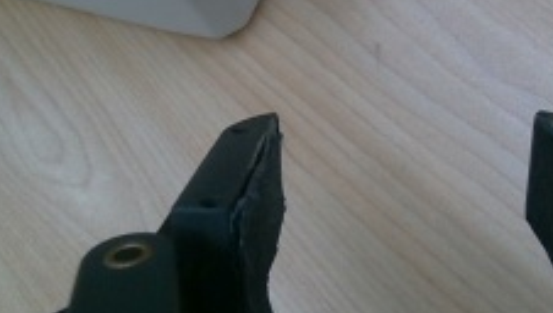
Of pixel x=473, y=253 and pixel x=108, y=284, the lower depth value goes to pixel x=108, y=284.
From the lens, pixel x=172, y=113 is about 19.1 centimeters away.
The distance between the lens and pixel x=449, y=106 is 17.2 centimeters.
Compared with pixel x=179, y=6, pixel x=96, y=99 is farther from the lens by 2.9 centimeters.
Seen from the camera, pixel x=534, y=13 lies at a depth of 17.3 centimeters.
